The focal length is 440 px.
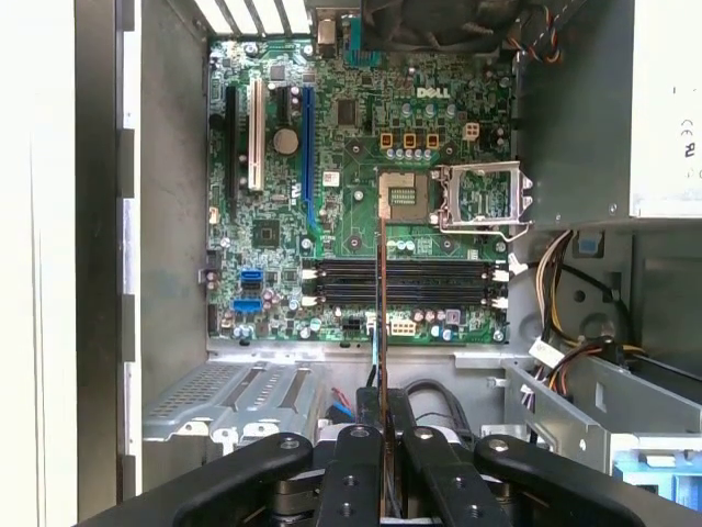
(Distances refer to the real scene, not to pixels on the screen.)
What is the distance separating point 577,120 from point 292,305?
236mm

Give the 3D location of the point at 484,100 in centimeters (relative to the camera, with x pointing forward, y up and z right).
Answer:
(34.6, 13.5, 10.7)

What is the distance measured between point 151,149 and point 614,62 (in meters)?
0.27

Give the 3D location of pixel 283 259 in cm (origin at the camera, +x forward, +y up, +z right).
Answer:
(35.4, 0.7, -5.5)

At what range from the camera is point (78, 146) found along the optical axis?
197mm

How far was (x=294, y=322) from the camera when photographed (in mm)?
355

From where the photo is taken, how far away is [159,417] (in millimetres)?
236

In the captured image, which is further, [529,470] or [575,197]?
[575,197]

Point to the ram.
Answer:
(380, 296)

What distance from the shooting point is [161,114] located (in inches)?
10.94

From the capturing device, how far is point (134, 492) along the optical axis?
20.9cm

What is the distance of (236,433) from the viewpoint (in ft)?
0.70

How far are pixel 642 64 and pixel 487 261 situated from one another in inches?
6.64

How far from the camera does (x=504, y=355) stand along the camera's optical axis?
36.2 centimetres

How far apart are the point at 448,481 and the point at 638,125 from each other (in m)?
0.20

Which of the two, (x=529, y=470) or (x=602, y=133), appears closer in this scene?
(x=529, y=470)

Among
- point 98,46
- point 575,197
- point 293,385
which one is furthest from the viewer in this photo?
point 293,385

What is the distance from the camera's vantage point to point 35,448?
0.36m
